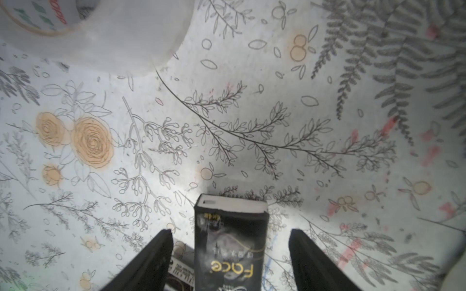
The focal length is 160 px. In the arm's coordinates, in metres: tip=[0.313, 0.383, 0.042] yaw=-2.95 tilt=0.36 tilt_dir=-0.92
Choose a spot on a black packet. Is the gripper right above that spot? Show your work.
Black packet: at (232, 220)
Where the gripper would land: (232, 234)
Gap right in the picture ≈ 0.000 m
Gap up in the picture ≈ 0.008 m
Picture right, in the arm's axes = (cos(yaw), sin(yaw)) = (cos(-2.95), sin(-2.95)) = (-0.982, -0.190)
Picture up, in the arm's axes = (-sin(yaw), cos(yaw)) = (0.190, -0.982)
Move = gap right × picture right + gap up × picture up = 0.000 × (-0.982, -0.190) + 0.008 × (0.190, -0.982) = (0.002, -0.008) m
New position = tip + move = (0.313, 0.383) + (0.002, -0.008) = (0.315, 0.375) m
Distance to move = √(0.002² + (-0.008)²) = 0.008 m
Lined up (within 0.02 m)? 0.008 < 0.02, so yes
